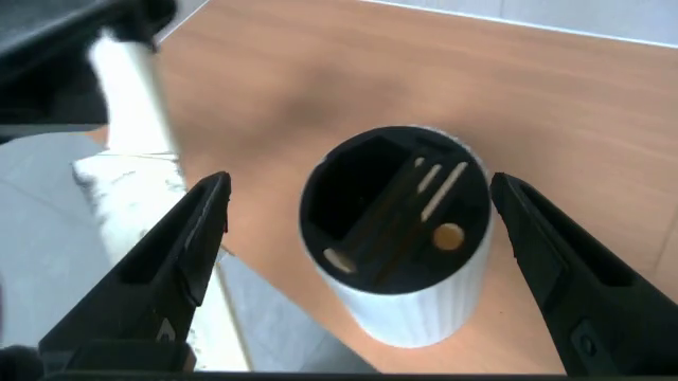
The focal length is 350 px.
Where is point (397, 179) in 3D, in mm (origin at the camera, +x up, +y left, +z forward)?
(8, -47, 268)

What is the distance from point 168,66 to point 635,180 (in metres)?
0.992

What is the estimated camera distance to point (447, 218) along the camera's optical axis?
242 mm

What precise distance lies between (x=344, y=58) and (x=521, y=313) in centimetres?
55.9

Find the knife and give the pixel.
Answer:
(134, 101)

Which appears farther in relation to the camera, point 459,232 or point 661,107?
point 661,107

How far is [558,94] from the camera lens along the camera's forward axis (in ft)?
1.685

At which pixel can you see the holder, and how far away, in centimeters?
[425,307], 25.4 centimeters

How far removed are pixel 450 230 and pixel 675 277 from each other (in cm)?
30.2

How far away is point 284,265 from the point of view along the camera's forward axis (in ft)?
1.604

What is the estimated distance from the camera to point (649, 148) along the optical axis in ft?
1.420

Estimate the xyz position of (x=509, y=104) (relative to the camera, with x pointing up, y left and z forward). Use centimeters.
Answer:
(13.2, -26.4, 53.0)

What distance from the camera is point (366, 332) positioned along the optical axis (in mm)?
408

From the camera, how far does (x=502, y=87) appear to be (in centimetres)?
55.2

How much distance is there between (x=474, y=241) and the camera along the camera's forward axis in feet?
0.748

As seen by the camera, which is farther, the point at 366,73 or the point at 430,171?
the point at 366,73

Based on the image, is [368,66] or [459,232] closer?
[459,232]

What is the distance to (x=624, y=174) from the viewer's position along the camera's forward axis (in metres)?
0.425

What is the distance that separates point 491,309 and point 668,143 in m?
0.314
